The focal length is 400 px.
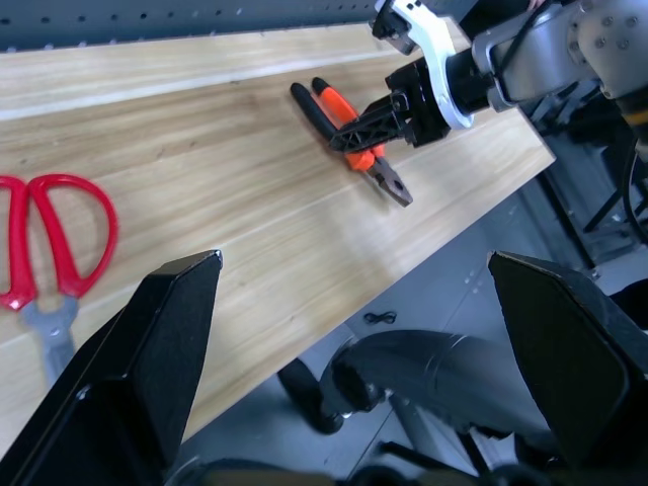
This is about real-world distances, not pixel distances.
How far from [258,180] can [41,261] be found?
0.524 feet

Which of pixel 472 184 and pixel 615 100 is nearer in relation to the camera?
pixel 615 100

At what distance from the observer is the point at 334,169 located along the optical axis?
0.37 metres

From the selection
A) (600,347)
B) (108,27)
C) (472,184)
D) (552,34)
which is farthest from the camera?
(472,184)

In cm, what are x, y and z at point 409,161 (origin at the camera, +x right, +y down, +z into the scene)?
(9.3, -9.0, 42.4)

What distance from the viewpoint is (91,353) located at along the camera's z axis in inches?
2.46

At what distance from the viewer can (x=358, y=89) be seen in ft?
1.43

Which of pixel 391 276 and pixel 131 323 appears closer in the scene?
pixel 131 323

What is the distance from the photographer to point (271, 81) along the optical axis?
0.38 meters

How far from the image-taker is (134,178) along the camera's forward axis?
0.910 ft

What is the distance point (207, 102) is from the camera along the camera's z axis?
0.33 metres

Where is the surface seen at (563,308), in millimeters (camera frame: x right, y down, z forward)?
(44, 12, 72)

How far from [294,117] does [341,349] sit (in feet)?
1.20

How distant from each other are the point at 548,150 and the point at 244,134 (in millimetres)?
479

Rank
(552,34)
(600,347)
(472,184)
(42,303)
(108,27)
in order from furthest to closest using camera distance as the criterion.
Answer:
(472,184), (108,27), (552,34), (42,303), (600,347)

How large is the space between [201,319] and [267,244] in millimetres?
214

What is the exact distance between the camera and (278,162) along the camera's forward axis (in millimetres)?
342

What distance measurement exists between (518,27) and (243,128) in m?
0.22

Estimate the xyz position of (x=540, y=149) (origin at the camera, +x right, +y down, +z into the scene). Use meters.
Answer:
(0.320, -0.141, 0.578)

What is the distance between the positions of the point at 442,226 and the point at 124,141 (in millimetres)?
294

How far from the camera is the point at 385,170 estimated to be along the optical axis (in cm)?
38.0

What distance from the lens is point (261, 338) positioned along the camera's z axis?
0.27 metres

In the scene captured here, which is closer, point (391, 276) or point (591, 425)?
point (591, 425)
